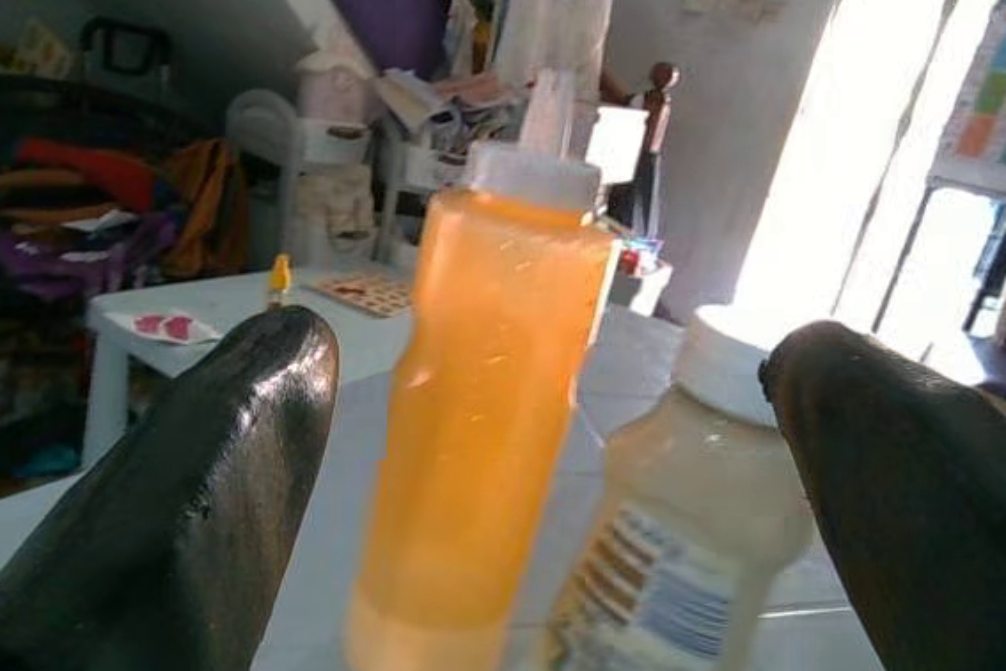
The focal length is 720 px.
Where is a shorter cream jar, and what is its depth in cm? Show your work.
Location: (678, 567)
Opposite edges: (599, 506), (782, 569)
Apparent size = sqrt((782 - 599)^2 + (569 - 506)^2) = 194 px
True size ≈ 5.3 cm
Depth = focal length * true size / apparent size = 720 * 5.3 / 194 = 19.7 cm
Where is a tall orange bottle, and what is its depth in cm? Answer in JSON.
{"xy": [474, 444], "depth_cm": 20.1}
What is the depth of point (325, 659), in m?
0.22
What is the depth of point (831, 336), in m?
0.09
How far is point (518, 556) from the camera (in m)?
0.21
